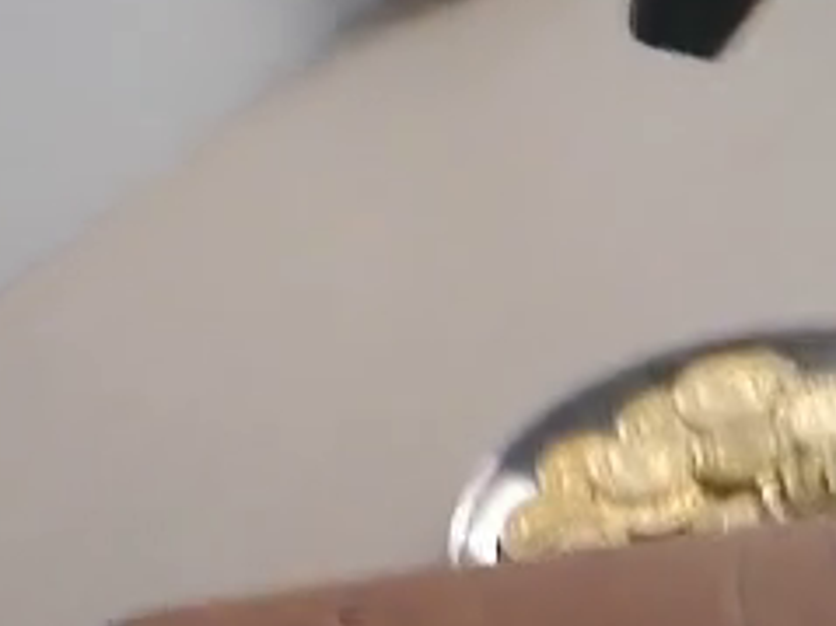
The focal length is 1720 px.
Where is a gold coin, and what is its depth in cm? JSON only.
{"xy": [736, 386], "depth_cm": 59.8}
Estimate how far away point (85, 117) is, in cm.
92.3
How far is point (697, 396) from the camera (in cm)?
59.9
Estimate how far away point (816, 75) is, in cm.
81.2
